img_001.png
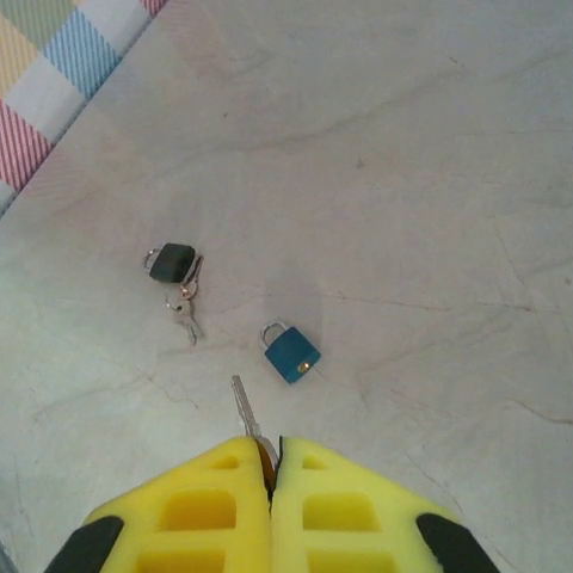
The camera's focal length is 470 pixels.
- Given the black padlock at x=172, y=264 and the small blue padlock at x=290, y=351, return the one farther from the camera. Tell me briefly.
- The black padlock is the farther one.
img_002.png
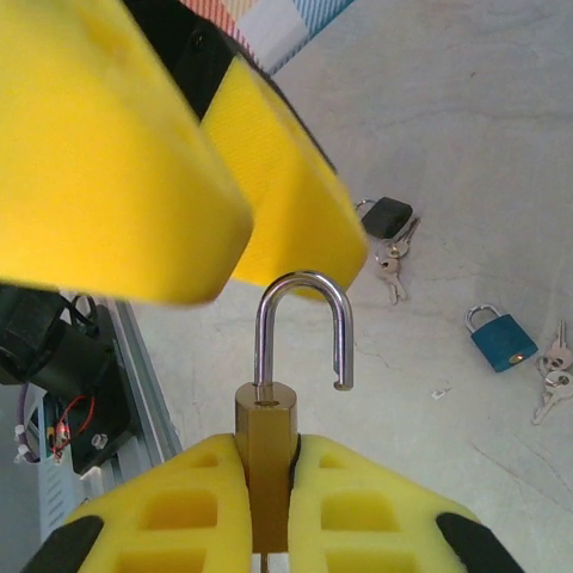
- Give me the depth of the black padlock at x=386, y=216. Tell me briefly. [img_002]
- Roughly 0.352 meters from the viewpoint.
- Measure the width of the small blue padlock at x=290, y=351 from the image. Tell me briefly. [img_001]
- 0.024 meters wide.
